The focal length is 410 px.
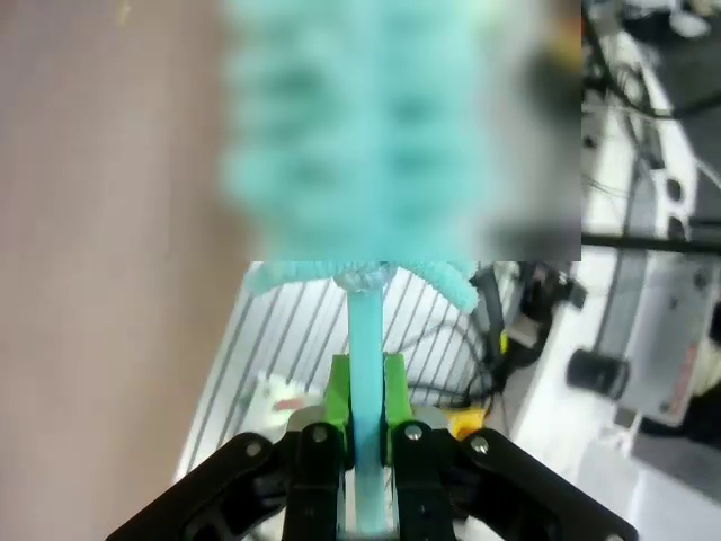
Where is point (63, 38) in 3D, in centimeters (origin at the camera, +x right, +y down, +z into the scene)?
(-26.0, -20.8, 24.4)

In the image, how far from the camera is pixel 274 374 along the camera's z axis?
1.718 ft

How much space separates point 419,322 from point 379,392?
51.8 centimetres

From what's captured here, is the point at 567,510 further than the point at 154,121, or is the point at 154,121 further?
the point at 154,121

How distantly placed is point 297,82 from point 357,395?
85 mm

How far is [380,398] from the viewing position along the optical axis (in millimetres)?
116

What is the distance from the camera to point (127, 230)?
0.30 meters

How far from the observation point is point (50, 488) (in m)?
0.28

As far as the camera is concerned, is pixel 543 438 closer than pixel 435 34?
No

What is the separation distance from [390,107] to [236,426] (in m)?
0.52

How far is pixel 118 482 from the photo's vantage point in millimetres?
312

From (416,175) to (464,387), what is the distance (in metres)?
0.65

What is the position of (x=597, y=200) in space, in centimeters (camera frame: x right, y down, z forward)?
(44.1, -14.3, 66.6)

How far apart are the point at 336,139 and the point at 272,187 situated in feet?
0.06

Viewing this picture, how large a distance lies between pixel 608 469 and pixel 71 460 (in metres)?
0.71

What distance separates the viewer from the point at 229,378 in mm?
503

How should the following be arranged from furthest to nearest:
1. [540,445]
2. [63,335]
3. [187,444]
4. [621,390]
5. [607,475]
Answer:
[540,445] > [621,390] > [607,475] > [187,444] > [63,335]

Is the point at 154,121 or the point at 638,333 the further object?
the point at 638,333

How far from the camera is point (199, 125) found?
0.32 meters

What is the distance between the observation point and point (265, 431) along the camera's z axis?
1.683 ft

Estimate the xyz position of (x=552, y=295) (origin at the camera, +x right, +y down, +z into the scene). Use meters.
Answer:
(0.329, 0.033, 0.652)

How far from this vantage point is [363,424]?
0.12m

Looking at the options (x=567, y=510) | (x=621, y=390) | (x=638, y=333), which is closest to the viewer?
(x=567, y=510)
